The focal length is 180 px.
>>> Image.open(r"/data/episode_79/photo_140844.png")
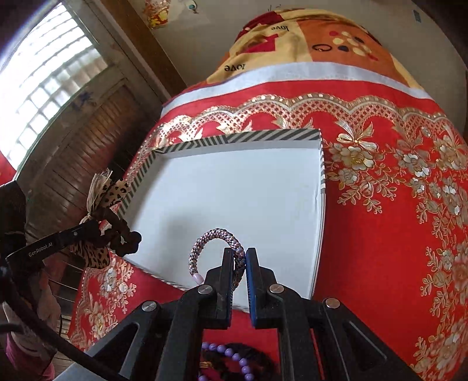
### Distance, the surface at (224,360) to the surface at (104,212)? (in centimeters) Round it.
23 cm

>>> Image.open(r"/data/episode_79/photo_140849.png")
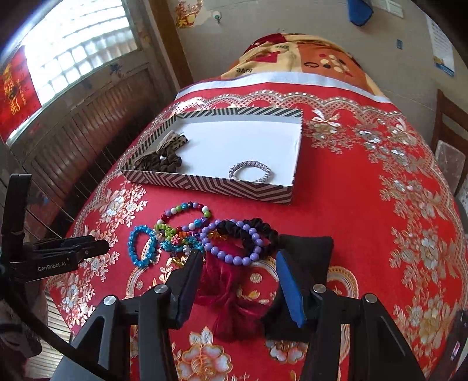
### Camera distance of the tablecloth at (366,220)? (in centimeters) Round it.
19 cm

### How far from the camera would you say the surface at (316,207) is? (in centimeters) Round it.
22 cm

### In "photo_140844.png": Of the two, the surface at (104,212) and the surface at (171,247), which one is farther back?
the surface at (171,247)

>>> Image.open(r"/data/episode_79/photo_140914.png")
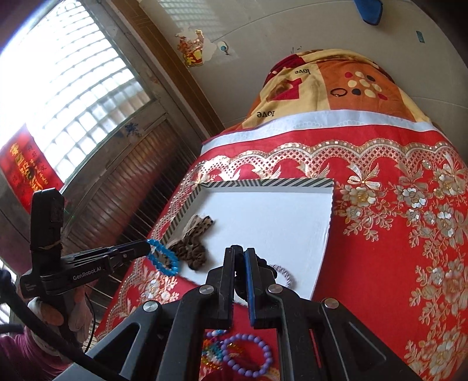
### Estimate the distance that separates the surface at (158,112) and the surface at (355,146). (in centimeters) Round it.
71 cm

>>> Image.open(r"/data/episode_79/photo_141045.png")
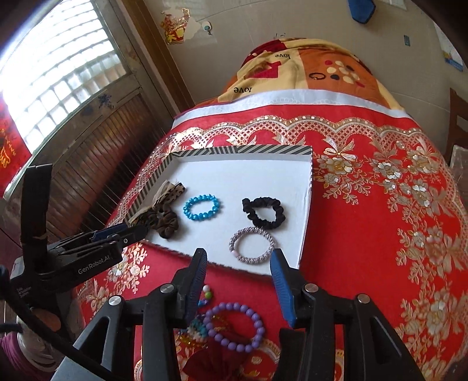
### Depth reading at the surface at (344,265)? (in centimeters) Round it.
19 cm

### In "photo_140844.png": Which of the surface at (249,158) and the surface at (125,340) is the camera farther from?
the surface at (249,158)

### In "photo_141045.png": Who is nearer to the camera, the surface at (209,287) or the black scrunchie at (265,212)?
the surface at (209,287)

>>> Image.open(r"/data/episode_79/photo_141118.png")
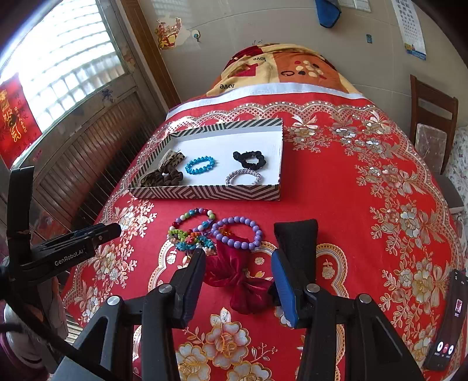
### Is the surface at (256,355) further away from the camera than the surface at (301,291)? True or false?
true

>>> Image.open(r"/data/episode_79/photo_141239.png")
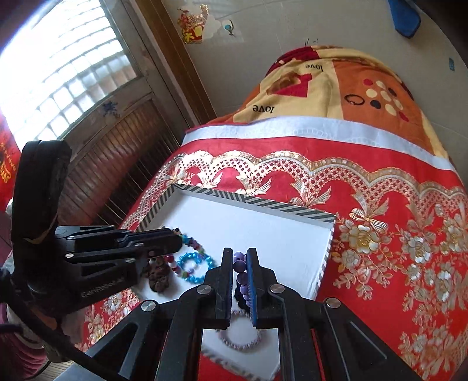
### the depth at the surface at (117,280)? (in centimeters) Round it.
8 cm

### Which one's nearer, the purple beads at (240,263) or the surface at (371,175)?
the purple beads at (240,263)

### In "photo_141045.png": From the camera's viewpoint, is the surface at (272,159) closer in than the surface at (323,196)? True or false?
false

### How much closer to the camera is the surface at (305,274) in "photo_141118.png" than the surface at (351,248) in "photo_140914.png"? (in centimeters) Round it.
4 cm

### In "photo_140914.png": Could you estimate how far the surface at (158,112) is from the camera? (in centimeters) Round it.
62 cm

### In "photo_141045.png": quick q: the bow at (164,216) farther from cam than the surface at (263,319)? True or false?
true

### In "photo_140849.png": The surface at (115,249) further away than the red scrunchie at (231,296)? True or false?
true

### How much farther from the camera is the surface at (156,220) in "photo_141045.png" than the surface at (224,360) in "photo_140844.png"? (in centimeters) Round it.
18 cm

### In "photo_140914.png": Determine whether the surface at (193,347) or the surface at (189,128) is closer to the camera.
the surface at (193,347)

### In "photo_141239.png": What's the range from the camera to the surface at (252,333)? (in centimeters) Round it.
19 cm

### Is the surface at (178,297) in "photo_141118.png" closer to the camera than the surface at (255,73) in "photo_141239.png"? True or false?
true

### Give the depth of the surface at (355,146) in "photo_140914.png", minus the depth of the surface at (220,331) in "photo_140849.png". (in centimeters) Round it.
17 cm

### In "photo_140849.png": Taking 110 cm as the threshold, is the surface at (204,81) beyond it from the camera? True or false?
false

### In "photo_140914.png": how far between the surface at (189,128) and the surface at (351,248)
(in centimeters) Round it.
79 cm

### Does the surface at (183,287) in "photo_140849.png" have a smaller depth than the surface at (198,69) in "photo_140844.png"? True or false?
true

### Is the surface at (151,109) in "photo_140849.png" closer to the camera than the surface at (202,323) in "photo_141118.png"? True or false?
false

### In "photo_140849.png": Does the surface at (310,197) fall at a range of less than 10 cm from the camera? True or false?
false

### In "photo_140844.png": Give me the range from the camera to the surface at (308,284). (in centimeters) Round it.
16 cm

